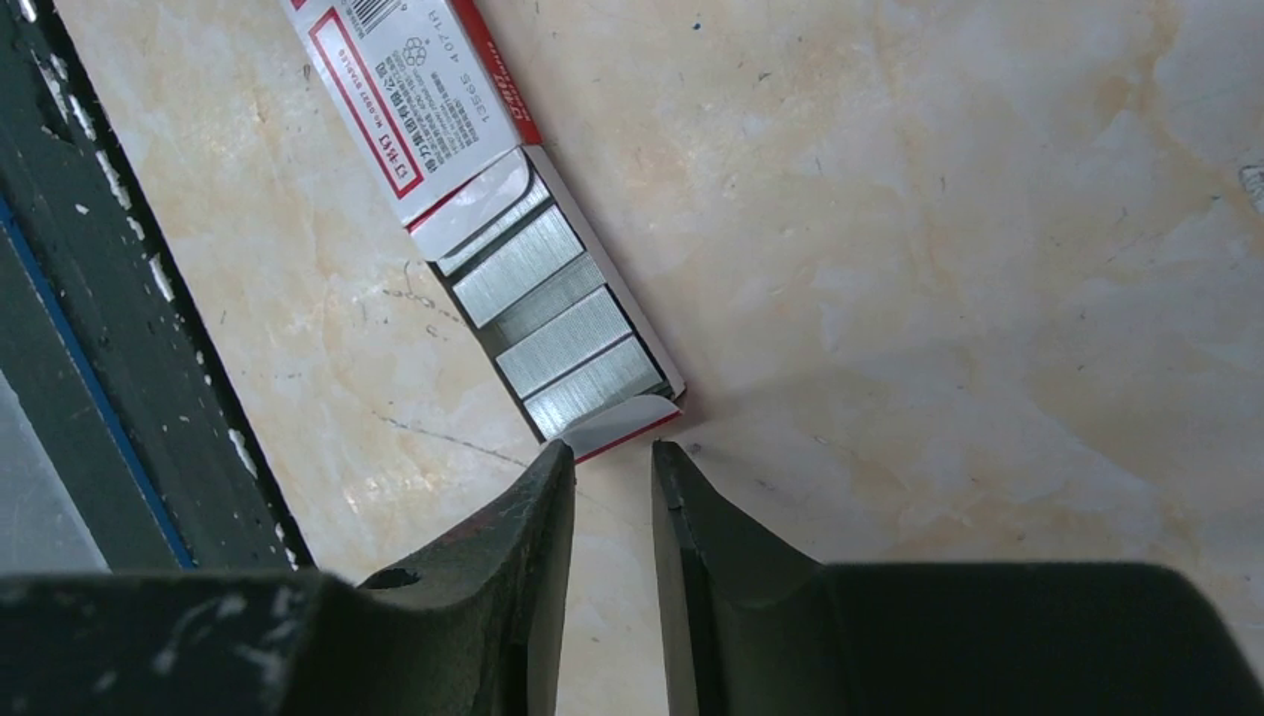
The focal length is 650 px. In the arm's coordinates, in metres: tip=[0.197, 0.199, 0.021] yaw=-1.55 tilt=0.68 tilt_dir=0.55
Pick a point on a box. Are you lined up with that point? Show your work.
Box: at (406, 55)
Where the gripper would land, going straight down: (617, 449)
Offset right in the image ≈ -0.048 m
Offset up in the image ≈ 0.085 m
Image right, in the arm's axes = (cos(yaw), sin(yaw)) = (cos(-1.55), sin(-1.55)) = (0.021, -1.000)
Image up, in the arm's axes = (-sin(yaw), cos(yaw)) = (1.000, 0.021)
Move = offset right × image right + offset up × image up = -0.048 × (0.021, -1.000) + 0.085 × (1.000, 0.021) = (0.084, 0.050) m
New position = tip + move = (0.197, 0.199) + (0.084, 0.050) = (0.281, 0.249) m
Distance to move = √(0.084² + 0.050²) = 0.098 m
Lined up (within 0.02 m)? 0.098 ≥ 0.02, so no
